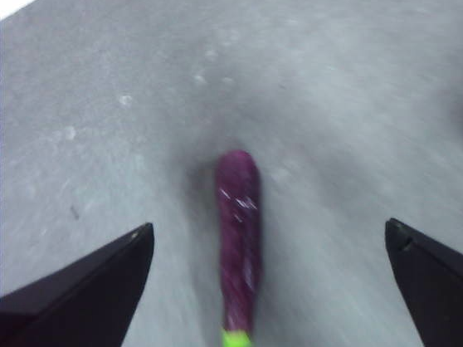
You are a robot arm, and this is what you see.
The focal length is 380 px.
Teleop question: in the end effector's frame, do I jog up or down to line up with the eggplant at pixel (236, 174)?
Down.
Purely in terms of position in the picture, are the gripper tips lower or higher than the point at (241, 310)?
Higher.
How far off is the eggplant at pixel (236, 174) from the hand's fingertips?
19 cm.
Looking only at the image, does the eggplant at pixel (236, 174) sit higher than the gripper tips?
Yes.
